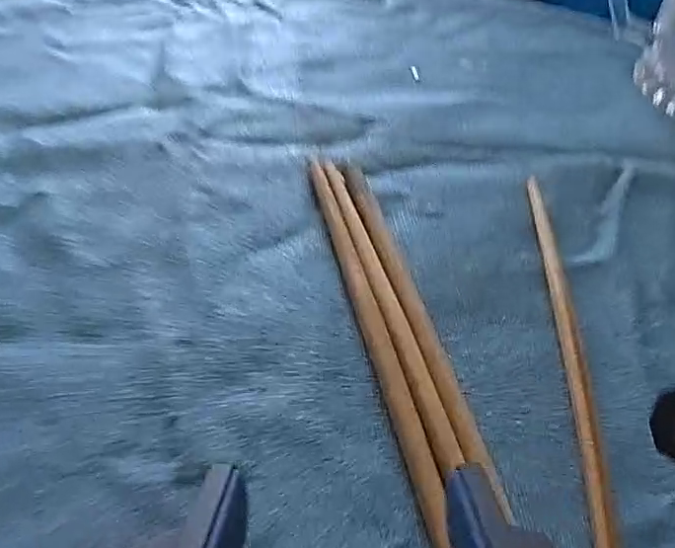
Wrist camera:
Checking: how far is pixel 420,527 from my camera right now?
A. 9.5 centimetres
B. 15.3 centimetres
B

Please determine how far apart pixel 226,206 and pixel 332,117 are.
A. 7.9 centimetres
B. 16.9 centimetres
A

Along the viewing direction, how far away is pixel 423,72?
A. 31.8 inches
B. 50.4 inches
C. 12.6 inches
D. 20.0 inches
C

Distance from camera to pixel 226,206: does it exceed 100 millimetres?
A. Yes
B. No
A

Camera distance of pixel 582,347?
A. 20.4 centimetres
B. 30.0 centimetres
A

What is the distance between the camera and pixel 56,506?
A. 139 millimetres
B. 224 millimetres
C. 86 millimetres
A

